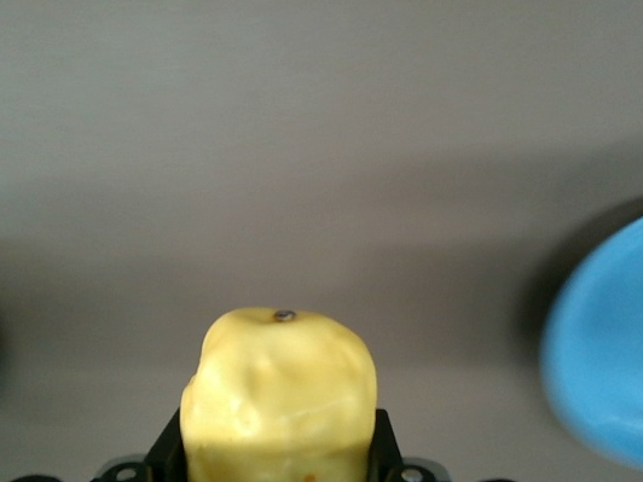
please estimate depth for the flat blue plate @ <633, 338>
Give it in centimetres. Approximately 31.0 cm.
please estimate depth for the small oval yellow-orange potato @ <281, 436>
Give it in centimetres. Approximately 11.3 cm.
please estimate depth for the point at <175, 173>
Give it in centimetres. Approximately 32.7 cm.
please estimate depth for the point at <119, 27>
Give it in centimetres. Approximately 30.5 cm.
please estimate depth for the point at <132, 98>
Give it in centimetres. Approximately 31.6 cm.
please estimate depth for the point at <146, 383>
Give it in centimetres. Approximately 37.8 cm.
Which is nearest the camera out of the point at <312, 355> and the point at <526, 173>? The point at <312, 355>.
